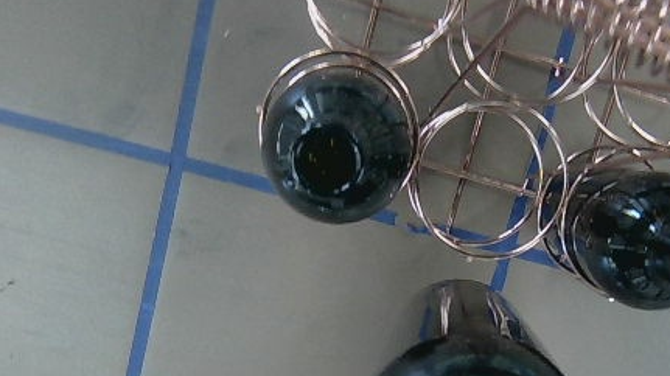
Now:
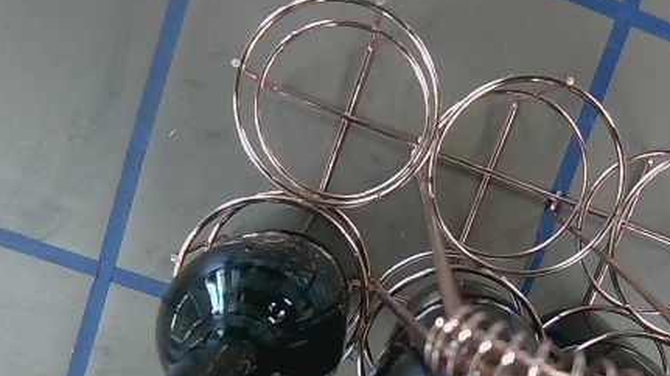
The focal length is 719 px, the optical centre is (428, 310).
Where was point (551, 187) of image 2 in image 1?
[554, 55]
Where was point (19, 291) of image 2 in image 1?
[103, 185]
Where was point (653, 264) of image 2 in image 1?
[649, 118]
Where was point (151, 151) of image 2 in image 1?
[210, 50]
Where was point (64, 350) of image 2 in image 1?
[146, 235]
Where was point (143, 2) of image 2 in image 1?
out of view
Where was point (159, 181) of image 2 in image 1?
[218, 76]
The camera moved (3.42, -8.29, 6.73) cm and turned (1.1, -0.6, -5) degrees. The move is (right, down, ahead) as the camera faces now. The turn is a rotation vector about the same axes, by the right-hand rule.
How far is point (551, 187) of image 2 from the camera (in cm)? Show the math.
Match in image 1: (554, 55)
Lens distortion: small
Corrected for the turn = (554, 55) rotated by (-1.1, 0.6, 5) degrees = (582, 82)
Parallax in y = 82 - 187 = -105 px
Pixels from centre = 82 - 310 = -228 px
Depth = (focal length * move down - pixels from centre * move ahead) / parallax = (719 * (-8.29) - (-228) * 6.73) / (-105) = (-5960.51 - (-1534.44)) / (-105) = -4426.07 / (-105) = 42.2 cm
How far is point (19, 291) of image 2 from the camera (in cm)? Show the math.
Match in image 1: (103, 185)
Lens distortion: small
Corrected for the turn = (103, 185) rotated by (-1.1, 0.6, 5) degrees = (125, 172)
Parallax in y = 172 - 291 = -119 px
Pixels from centre = 172 - 310 = -138 px
Depth = (focal length * move down - pixels from centre * move ahead) / parallax = (719 * (-8.29) - (-138) * 6.73) / (-119) = (-5960.51 - (-928.74)) / (-119) = -5031.77 / (-119) = 42.3 cm
